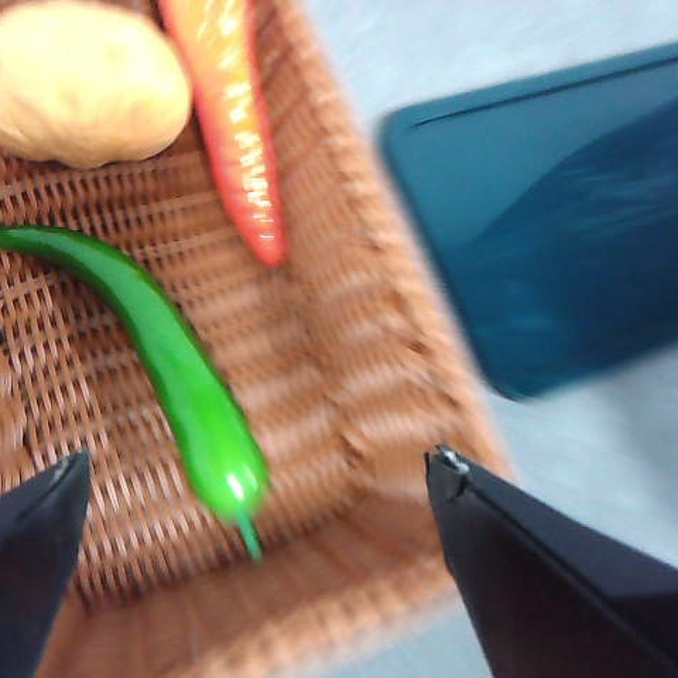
The arm brings its fingertips to the pale yellow fruit at pixel x=72, y=82 by translating the gripper 2.8 inches to the left, 3.1 inches up and 5.9 inches forward.
The arm brings its fingertips to the red-orange fruit at pixel x=230, y=127 by translating the gripper 0.5 inches to the left, 2.4 inches up and 6.6 inches forward.
The distance from the fingertips to the glossy green pepper at pixel x=160, y=355 is 4.8 inches.
